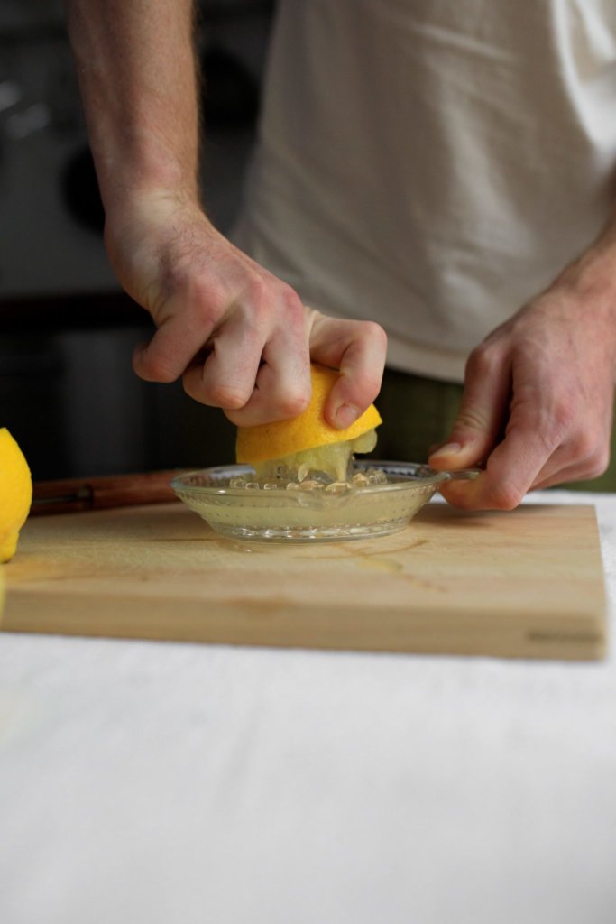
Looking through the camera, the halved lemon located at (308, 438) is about 67 cm away.
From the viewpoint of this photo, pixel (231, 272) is 67 cm away.
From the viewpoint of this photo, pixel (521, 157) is 91 cm away.
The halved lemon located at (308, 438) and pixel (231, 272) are 8 cm apart.
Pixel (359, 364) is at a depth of 68 cm.
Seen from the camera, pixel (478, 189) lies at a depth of 92 cm.
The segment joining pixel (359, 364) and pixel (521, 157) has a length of 29 cm.
